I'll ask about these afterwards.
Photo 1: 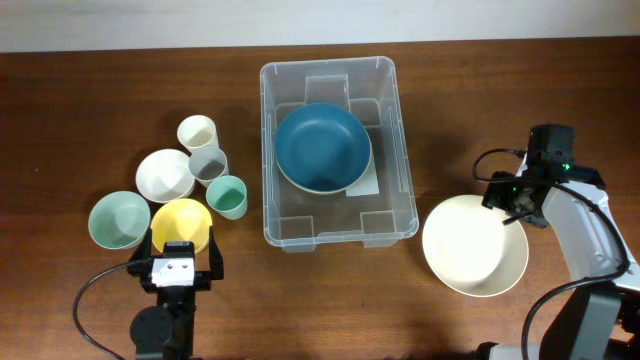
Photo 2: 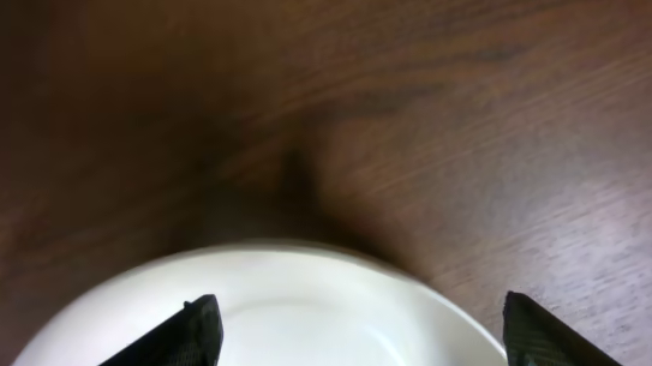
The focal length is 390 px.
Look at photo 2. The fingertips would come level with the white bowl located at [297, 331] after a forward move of 6 cm.
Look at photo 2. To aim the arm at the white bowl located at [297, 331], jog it 3 cm to the left and 7 cm down.
